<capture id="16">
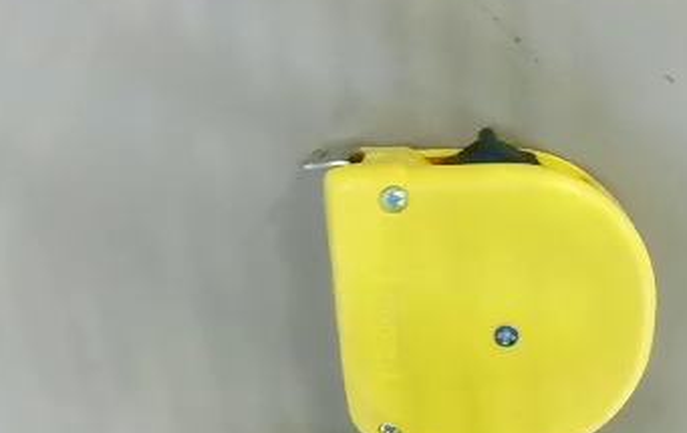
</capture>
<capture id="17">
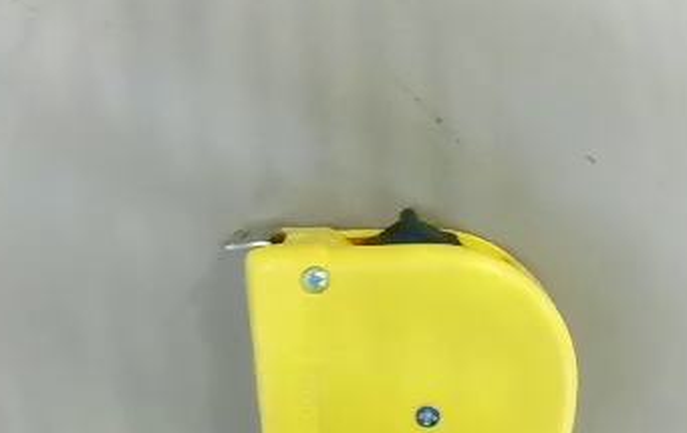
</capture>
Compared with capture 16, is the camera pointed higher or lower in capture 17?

higher

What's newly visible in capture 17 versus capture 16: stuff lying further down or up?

up

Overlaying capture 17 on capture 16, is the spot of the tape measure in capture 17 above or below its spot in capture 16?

below

